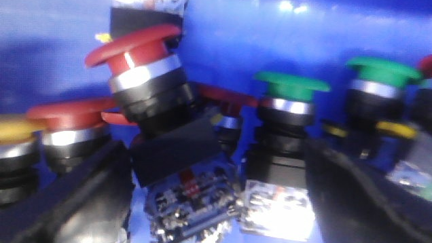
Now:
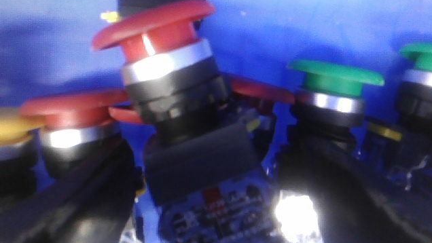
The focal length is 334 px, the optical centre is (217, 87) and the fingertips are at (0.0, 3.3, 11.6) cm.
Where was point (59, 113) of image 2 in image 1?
[59, 117]
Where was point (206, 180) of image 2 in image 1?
[181, 164]
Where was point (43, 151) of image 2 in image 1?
[44, 150]
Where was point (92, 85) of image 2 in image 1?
[86, 94]
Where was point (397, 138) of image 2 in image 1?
[343, 135]
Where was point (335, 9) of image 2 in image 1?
[294, 30]
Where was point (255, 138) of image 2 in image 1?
[221, 133]
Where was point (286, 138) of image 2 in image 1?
[254, 137]
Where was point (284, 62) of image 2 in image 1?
[251, 74]
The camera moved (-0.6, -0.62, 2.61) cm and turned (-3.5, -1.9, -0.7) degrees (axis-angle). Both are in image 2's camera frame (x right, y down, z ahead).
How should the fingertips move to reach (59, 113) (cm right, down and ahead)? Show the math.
Match in image 1: (59, 117)
Lens distortion: small
Corrected for the turn = (59, 117) rotated by (3.5, 1.9, 0.7) degrees = (73, 94)
Shift in y = 94 − 113 = -19 px
Pixels from centre = 94 − 87 = 7 px
Depth = (focal length × move down − pixels from centre × move ahead) ÷ shift = (334 × (-0.62) − 7 × 2.61) ÷ (-19) = (-207.08 − 18.27) ÷ (-19) = -225.35 ÷ (-19) = 11.9 cm
Right of the camera = (x − centre x) × depth ÷ focal length = (59 − 217) × 11.9 ÷ 334 = -5.6 cm
Down from the camera = (y − centre y) × depth ÷ focal length = (113 − 87) × 11.9 ÷ 334 = 0.9 cm
From the fingertips = (right, down, depth) − fingertips = (-5.6, 0.9, 11.9) − (0.0, 3.3, 11.6) = (-5.6, -2.4, 0.3) cm
Between the fingers? no
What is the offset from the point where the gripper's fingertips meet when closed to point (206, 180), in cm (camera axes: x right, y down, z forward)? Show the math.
Match in image 1: (181, 164)
Lens distortion: small
Corrected for the turn = (181, 164) rotated by (3.5, 1.9, 0.7) degrees = (192, 142)
Shift in y = 142 − 180 = -38 px
Pixels from centre = 142 − 87 = 55 px
Depth = (focal length × move down − pixels from centre × move ahead) ÷ shift = (334 × (-0.62) − 55 × 2.61) ÷ (-38) = (-207.08 − 143.55) ÷ (-38) = -350.63 ÷ (-38) = 9.2 cm
Right of the camera = (x − centre x) × depth ÷ focal length = (206 − 217) × 9.2 ÷ 334 = -0.3 cm
Down from the camera = (y − centre y) × depth ÷ focal length = (180 − 87) × 9.2 ÷ 334 = 2.6 cm
From the fingertips = (right, down, depth) − fingertips = (-0.3, 2.6, 9.2) − (0.0, 3.3, 11.6) = (-0.3, -0.7, -2.4) cm
Between the fingers? maybe
